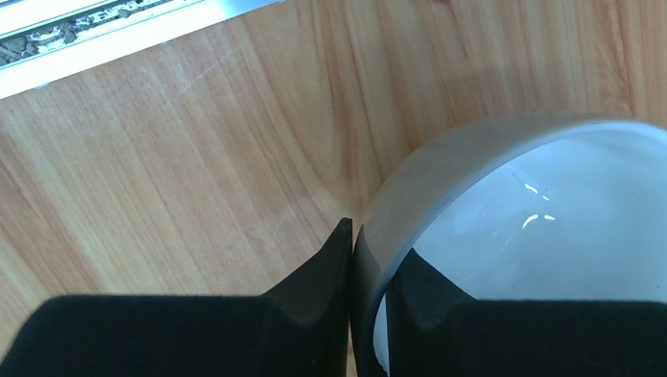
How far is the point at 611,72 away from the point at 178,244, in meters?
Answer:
0.203 meters
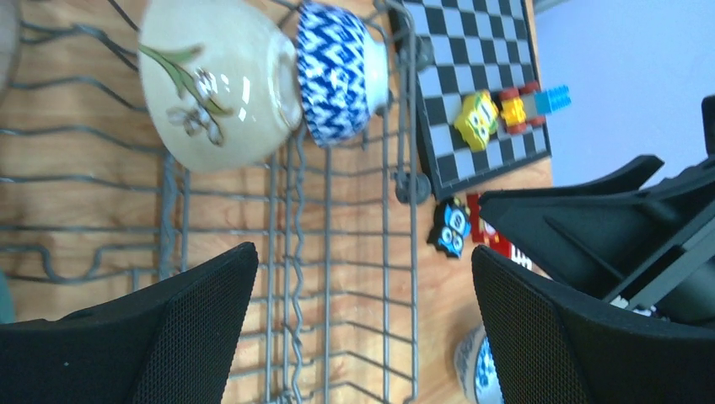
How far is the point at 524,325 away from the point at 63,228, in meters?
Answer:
0.271 meters
